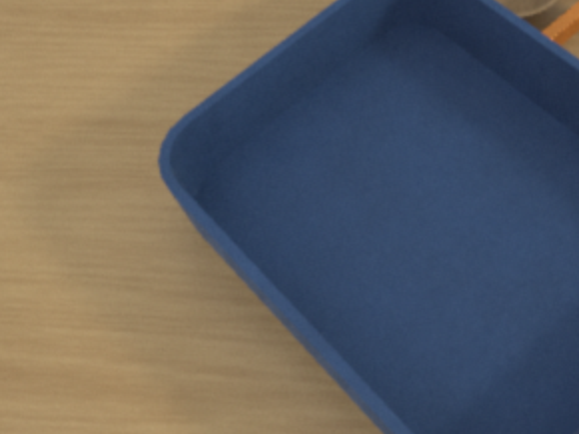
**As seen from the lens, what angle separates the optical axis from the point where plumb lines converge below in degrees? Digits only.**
28

